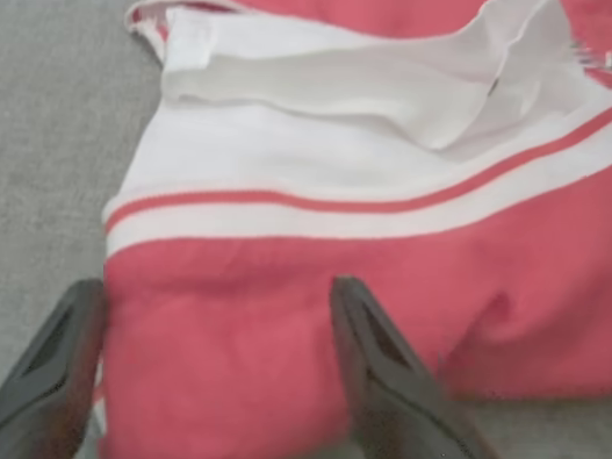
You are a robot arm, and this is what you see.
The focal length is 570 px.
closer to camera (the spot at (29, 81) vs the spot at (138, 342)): the spot at (138, 342)
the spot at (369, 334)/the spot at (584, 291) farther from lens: the spot at (584, 291)
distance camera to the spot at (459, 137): 0.160m
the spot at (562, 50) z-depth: 0.177m
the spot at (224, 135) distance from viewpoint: 0.143m
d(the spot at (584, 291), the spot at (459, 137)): 0.054m
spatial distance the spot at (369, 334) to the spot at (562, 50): 0.126m
